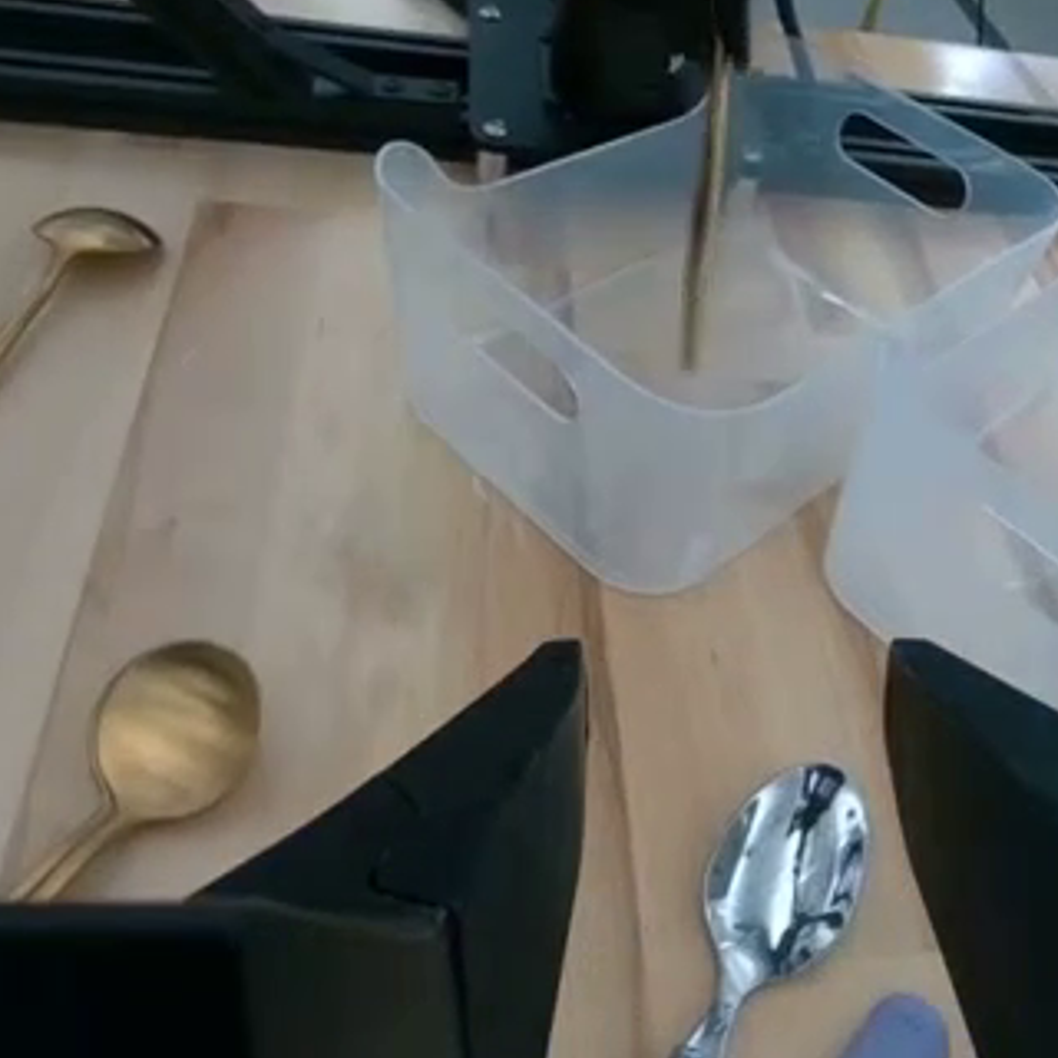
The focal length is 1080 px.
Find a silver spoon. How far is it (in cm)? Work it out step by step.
Pixel: (785, 864)
Edge pixels: (704, 915), (837, 940)
Apparent size = √((837 - 704)² + (940 - 915)²) = 135 px
Real size ≈ 3.1 cm
Distance from the camera = focal length × real size / apparent size = 1080 × 3.1 / 135 = 24.8 cm
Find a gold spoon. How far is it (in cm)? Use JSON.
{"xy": [81, 229], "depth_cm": 36.3}
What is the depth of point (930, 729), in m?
0.095
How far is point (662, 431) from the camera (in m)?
0.254
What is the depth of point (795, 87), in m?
0.411
